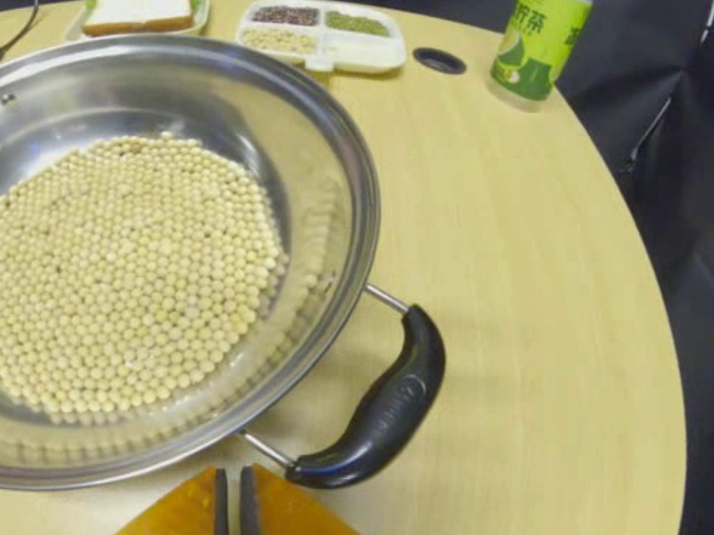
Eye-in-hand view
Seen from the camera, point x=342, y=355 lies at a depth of 8.8 in.
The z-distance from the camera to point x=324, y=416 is 8.0 in.
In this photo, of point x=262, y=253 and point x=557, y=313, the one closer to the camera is point x=262, y=253.
